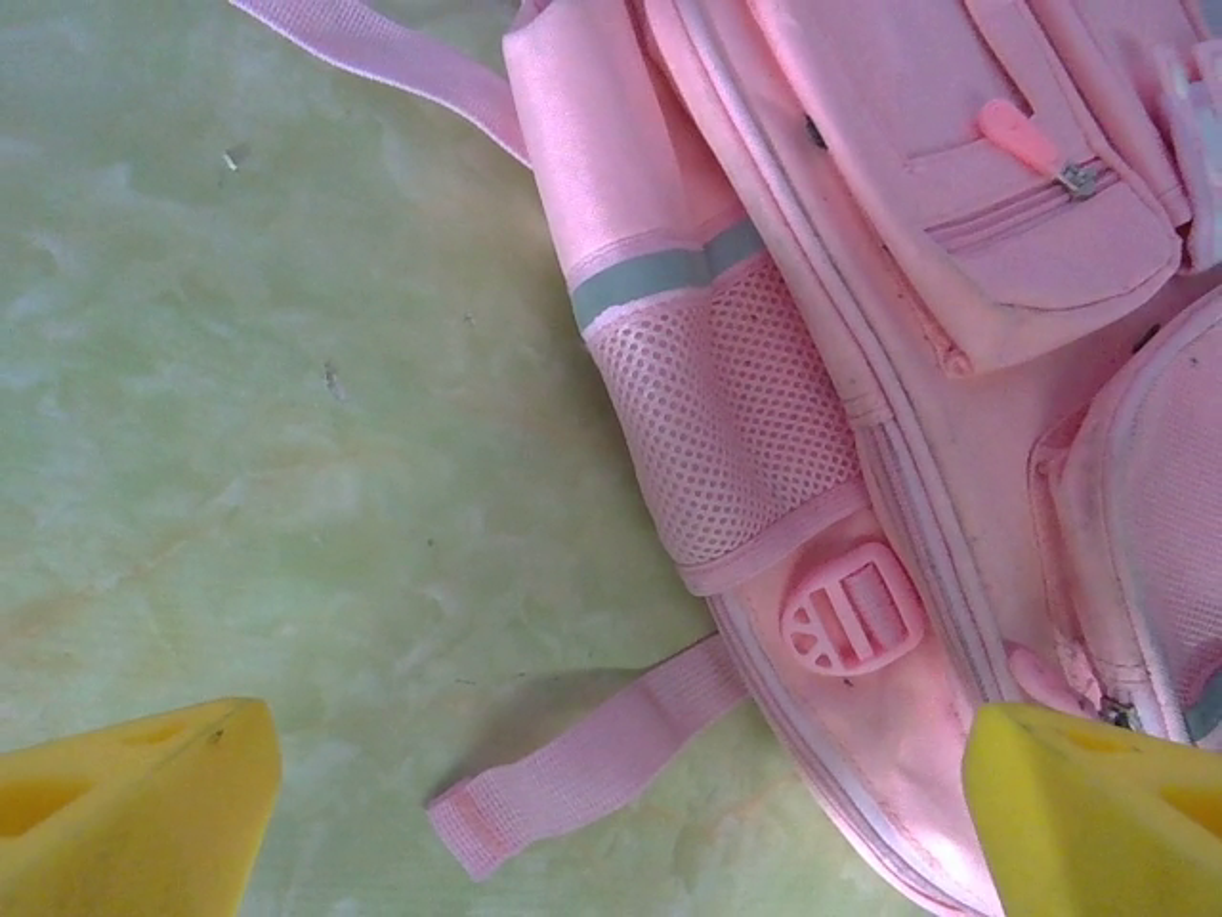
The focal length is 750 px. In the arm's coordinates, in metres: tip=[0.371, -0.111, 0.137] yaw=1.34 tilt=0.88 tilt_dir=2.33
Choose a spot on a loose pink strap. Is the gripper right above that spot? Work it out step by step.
Loose pink strap: at (575, 767)
Spot straight below the gripper: (366, 644)
Gap right in the picture ≈ 0.063 m
Gap up in the picture ≈ -0.037 m
Picture right, in the arm's axes = (cos(yaw), sin(yaw)) = (cos(1.34), sin(1.34)) = (0.229, 0.973)
Picture up, in the arm's axes = (-sin(yaw), cos(yaw)) = (-0.973, 0.229)
Move = gap right × picture right + gap up × picture up = 0.063 × (0.229, 0.973) + (-0.037) × (-0.973, 0.229) = (0.050, 0.053) m
Goal = tip + move = (0.371, -0.111) + (0.050, 0.053) = (0.421, -0.058) m
Distance to move = √(0.050² + 0.053²) = 0.073 m
Lined up (within 0.02 m)? 0.073 ≥ 0.02, so no
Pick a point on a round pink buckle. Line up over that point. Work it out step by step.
Round pink buckle: at (854, 612)
Spot straight below the gripper: (366, 644)
Gap right in the picture ≈ 0.113 m
Gap up in the picture ≈ 0.010 m
Picture right, in the arm's axes = (cos(yaw), sin(yaw)) = (cos(1.34), sin(1.34)) = (0.229, 0.973)
Picture up, in the arm's axes = (-sin(yaw), cos(yaw)) = (-0.973, 0.229)
Move = gap right × picture right + gap up × picture up = 0.113 × (0.229, 0.973) + 0.010 × (-0.973, 0.229) = (0.016, 0.112) m
Goal = tip + move = (0.371, -0.111) + (0.016, 0.112) = (0.387, 0.001) m
Distance to move = √(0.016² + 0.112²) = 0.113 m
Lined up to begin with (within 0.02 m)? 0.113 ≥ 0.02, so no
